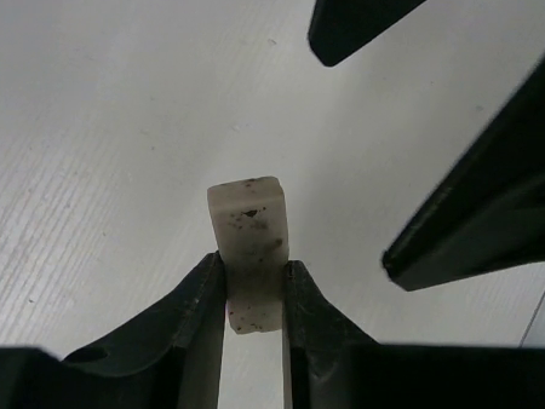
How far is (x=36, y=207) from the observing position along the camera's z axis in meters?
0.246

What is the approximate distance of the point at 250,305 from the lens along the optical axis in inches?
5.63

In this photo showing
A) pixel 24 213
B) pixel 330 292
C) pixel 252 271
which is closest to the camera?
pixel 252 271

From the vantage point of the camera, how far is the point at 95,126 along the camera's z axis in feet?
0.826

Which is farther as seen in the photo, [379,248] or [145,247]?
[379,248]

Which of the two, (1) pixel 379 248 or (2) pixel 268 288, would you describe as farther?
(1) pixel 379 248

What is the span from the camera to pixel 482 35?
289 millimetres

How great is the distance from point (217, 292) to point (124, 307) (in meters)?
0.153

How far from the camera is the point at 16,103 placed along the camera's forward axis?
0.805 ft

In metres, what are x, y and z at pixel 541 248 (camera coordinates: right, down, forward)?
(0.051, 0.008, 0.089)

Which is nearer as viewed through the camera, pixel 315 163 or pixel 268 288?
pixel 268 288

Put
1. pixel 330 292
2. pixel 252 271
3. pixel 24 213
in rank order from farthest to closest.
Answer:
pixel 330 292, pixel 24 213, pixel 252 271

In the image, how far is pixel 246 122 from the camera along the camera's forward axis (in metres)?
0.265

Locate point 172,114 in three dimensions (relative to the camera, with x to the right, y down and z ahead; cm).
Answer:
(-5.4, -4.9, 25.8)

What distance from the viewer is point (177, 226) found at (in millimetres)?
258

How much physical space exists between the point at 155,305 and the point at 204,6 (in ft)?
0.681

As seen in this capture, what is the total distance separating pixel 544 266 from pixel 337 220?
139 millimetres

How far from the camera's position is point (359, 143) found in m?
0.275

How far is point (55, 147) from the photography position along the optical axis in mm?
248

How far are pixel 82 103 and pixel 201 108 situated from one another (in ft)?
0.205

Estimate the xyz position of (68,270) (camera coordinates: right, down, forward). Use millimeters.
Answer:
(-108, 35, 248)

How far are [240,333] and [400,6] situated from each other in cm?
11.0
